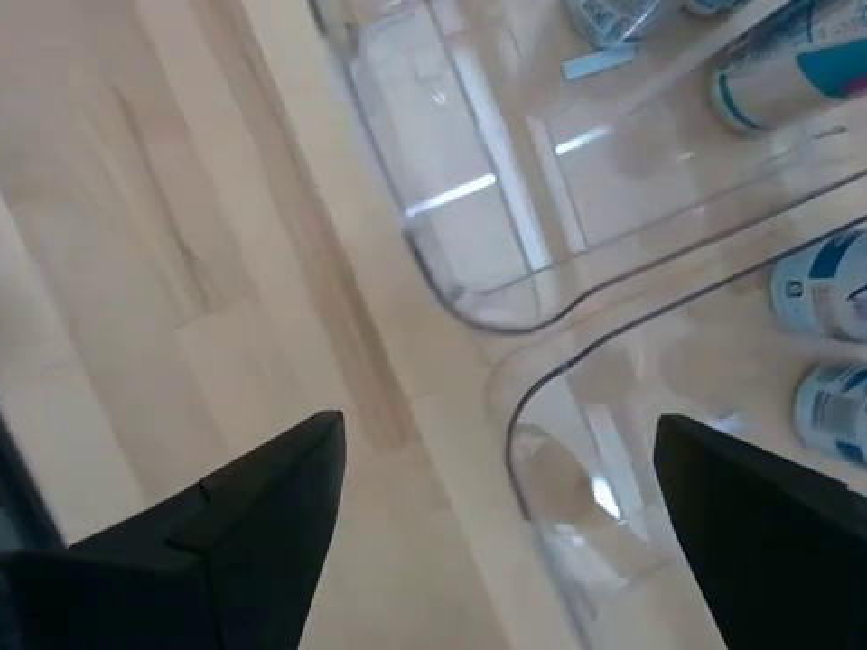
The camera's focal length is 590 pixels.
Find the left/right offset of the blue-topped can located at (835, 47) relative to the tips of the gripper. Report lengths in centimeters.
14.0 centimetres right to line up with the blue-topped can located at (835, 47).
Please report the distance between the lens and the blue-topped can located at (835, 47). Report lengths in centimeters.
It's 22.6 centimetres away.
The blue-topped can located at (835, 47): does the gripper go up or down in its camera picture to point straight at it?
Go up.
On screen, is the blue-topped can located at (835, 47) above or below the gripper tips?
In the image, the blue-topped can located at (835, 47) is above the gripper tips.
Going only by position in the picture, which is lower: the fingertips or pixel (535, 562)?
In the picture, pixel (535, 562) appears lower than the fingertips.
